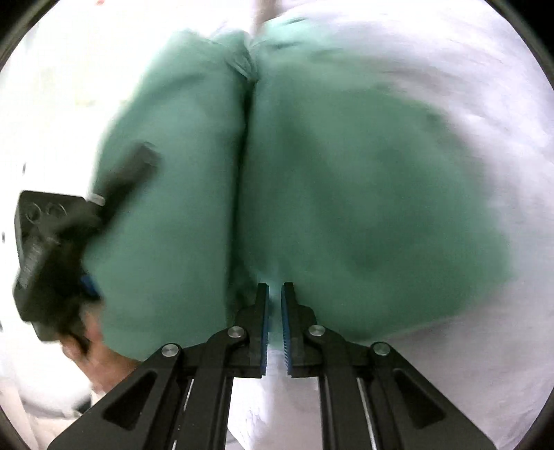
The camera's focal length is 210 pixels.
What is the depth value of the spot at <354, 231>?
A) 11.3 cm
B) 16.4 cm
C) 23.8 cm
A)
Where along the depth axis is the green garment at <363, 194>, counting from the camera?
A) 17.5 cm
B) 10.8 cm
B)
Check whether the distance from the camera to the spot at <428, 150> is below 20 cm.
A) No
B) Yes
B)
